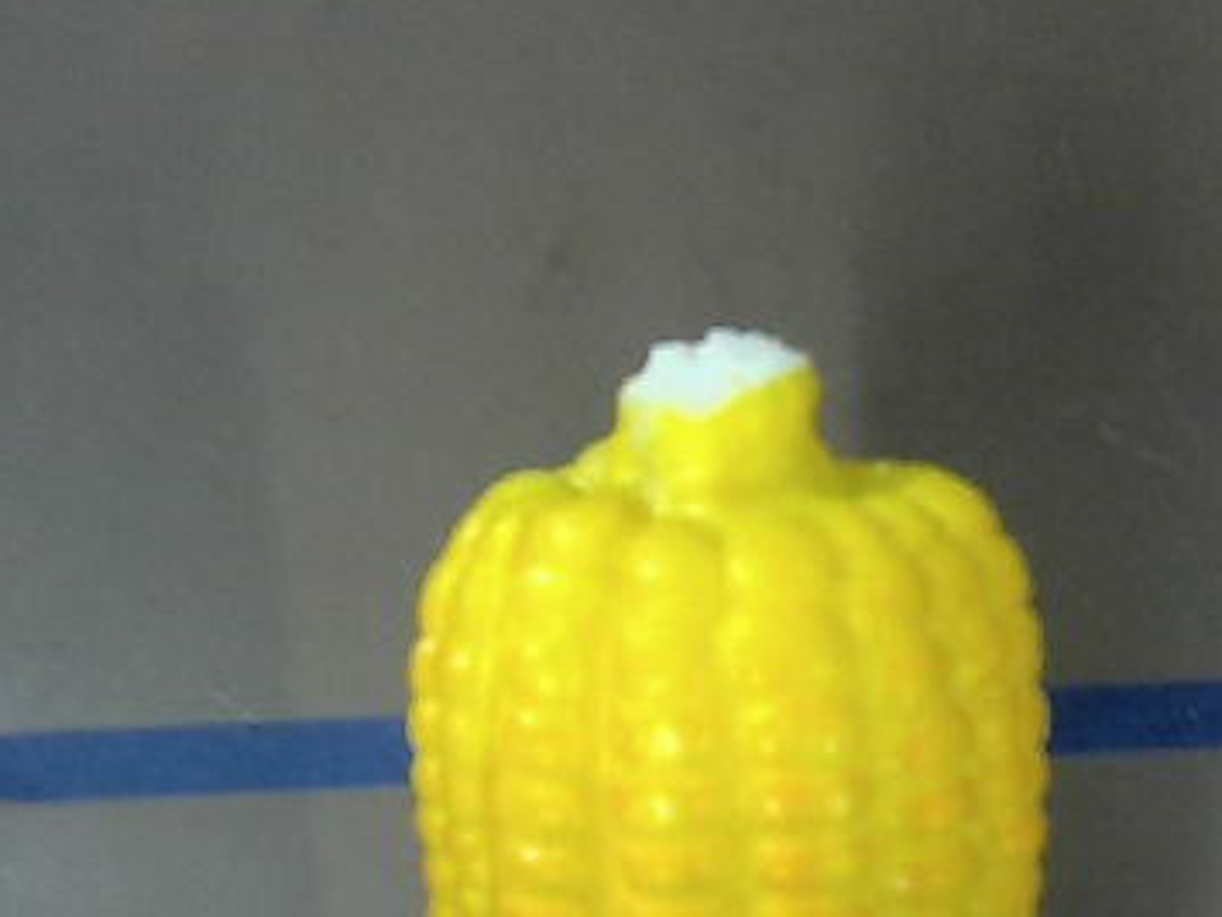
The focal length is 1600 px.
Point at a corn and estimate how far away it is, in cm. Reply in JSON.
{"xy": [725, 668], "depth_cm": 10.5}
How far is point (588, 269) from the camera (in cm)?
21.2
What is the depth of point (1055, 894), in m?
0.229
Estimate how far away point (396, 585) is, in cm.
22.0
